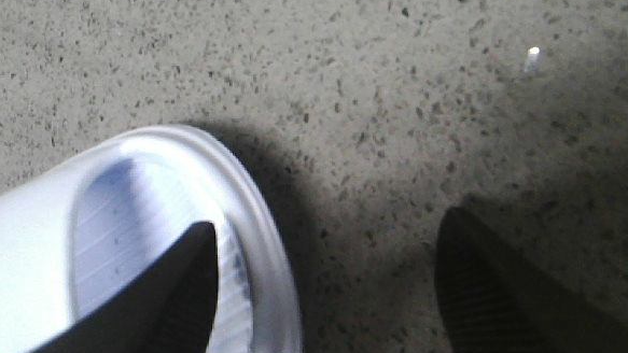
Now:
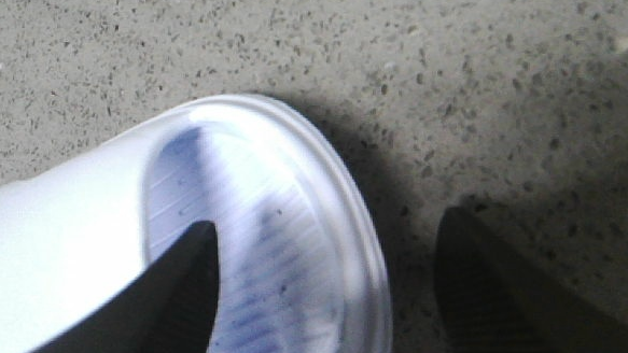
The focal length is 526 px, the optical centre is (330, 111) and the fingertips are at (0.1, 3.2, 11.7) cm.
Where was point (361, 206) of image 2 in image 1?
[273, 232]
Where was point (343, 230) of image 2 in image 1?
[256, 256]
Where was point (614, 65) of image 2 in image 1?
[501, 94]
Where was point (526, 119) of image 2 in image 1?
[427, 145]
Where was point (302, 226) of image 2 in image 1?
[223, 251]
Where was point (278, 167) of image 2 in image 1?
[203, 195]
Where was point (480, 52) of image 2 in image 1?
[389, 82]
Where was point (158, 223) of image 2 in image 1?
[95, 252]
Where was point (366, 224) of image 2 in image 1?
[277, 249]
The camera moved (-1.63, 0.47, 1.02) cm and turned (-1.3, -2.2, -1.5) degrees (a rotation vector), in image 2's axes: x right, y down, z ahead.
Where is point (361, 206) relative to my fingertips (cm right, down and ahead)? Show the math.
In image 1: (273, 232)
Lens distortion: small
With the camera's turn undone = (273, 232) rotated by (1.3, 2.2, 1.5) degrees = (291, 218)
Shift in x = 291 - 361 = -70 px
Pixels from centre = 291 - 330 = -39 px
Depth = (focal length · move right - pixels from centre · move ahead) / shift = (526 · (-1.63) - (-39) · 1.02) / (-70) = (-857.38 - (-39.78)) / (-70) = -817.6 / (-70) = 11.7 cm
Right of the camera = (x - centre x) · depth / focal length = (361 - 330) · 11.7 / 526 = 0.7 cm
Down from the camera = (y - centre y) · depth / focal length = (206 - 111) · 11.7 / 526 = 2.1 cm
From the fingertips = (right, down, depth) - fingertips = (0.7, 2.1, 11.7) - (0.1, 3.2, 11.7) = (0.6, -1.1, 0.0) cm
Would the fingertips close on that exact spot? yes
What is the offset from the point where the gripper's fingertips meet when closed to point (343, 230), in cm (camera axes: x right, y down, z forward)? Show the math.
In image 1: (256, 256)
Lens distortion: small
With the camera's turn undone = (256, 256) rotated by (1.3, 2.2, 1.5) degrees = (273, 241)
Shift in x = 273 - 343 = -70 px
Pixels from centre = 273 - 330 = -57 px
Depth = (focal length · move right - pixels from centre · move ahead) / shift = (526 · (-1.63) - (-57) · 1.02) / (-70) = (-857.38 - (-58.14)) / (-70) = -799.24 / (-70) = 11.4 cm
Right of the camera = (x - centre x) · depth / focal length = (343 - 330) · 11.4 / 526 = 0.3 cm
Down from the camera = (y - centre y) · depth / focal length = (230 - 111) · 11.4 / 526 = 2.6 cm
From the fingertips = (right, down, depth) - fingertips = (0.3, 2.6, 11.4) - (0.1, 3.2, 11.7) = (0.2, -0.6, -0.3) cm
Would the fingertips close on that exact spot? yes
